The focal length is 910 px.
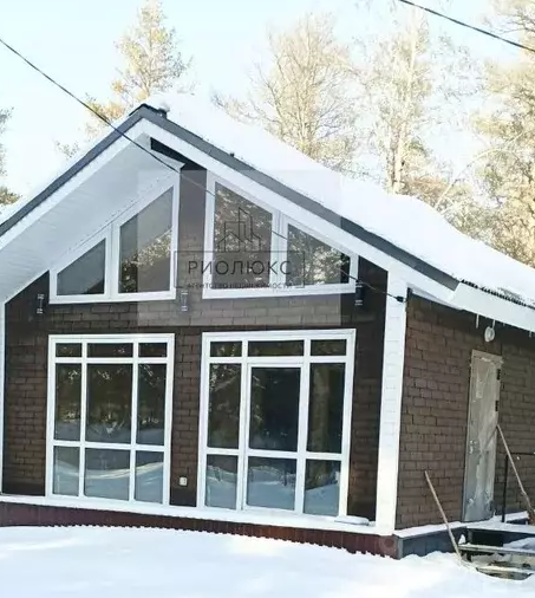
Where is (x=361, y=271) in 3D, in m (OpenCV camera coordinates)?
(0.93, -0.27, 9.00)

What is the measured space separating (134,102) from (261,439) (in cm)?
1744

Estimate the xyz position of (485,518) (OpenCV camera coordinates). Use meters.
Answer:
(2.49, 2.49, 10.66)

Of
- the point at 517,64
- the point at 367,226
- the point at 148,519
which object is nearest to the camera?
the point at 367,226

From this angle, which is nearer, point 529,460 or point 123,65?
point 529,460

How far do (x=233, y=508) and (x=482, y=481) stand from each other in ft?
9.66

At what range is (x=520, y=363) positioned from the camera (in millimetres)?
11326

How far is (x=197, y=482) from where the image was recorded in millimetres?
9785

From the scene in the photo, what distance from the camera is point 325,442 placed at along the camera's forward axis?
9115 millimetres

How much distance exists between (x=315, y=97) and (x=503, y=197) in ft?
17.0

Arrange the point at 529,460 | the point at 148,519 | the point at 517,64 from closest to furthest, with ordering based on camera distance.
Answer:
the point at 148,519, the point at 529,460, the point at 517,64

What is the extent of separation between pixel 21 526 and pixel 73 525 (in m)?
0.66

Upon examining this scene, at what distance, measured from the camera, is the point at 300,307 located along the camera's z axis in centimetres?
932

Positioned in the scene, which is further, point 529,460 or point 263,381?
point 529,460

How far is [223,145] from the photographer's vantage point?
893 cm

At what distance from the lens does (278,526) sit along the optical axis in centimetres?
888

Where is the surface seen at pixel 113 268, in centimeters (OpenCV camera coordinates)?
(-179, -35, 1059)

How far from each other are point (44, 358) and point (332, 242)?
4.09 m

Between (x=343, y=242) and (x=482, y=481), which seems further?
(x=482, y=481)

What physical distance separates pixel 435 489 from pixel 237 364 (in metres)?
2.35

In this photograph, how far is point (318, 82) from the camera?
21.5 m

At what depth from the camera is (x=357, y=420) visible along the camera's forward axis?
29.4ft

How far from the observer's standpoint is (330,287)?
918 centimetres
